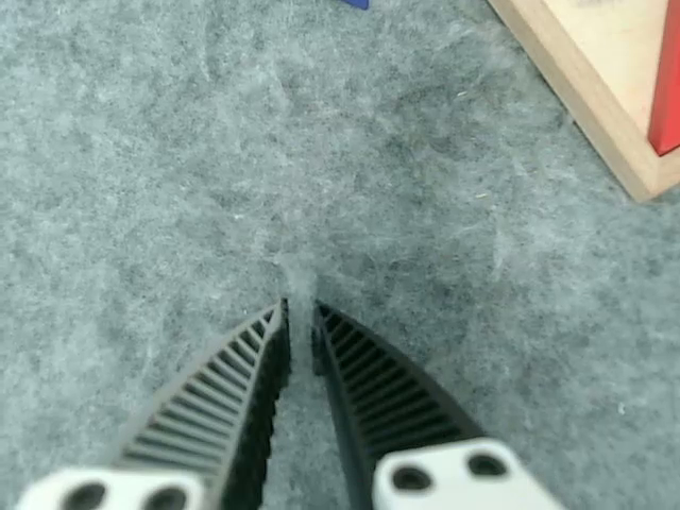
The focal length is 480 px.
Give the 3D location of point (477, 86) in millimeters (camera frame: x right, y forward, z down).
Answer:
(49, 169, -59)

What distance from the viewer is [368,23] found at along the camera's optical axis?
17.5 centimetres

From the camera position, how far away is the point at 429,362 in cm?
14.9

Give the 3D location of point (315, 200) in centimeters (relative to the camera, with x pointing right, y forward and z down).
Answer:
(-0.8, 16.1, -1.9)

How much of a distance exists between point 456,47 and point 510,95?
0.086 feet

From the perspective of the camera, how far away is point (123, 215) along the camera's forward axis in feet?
0.531

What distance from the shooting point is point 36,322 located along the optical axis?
0.511ft

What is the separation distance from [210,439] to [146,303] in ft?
0.271

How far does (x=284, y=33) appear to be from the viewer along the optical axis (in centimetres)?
17.4

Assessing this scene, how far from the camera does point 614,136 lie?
15.4 centimetres

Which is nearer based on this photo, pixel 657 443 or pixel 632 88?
pixel 657 443

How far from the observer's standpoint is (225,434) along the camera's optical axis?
8.6 cm

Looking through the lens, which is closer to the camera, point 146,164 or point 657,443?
point 657,443

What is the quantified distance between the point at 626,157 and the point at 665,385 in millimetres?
71

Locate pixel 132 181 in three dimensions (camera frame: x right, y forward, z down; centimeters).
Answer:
(-7.0, 16.4, -2.5)

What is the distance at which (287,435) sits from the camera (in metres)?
0.146

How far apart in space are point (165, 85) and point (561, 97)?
0.452 feet

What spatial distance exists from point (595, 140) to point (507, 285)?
5.8 cm

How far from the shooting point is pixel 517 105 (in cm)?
16.7

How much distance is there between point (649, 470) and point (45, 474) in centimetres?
18.1

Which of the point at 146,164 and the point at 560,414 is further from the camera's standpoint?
the point at 146,164
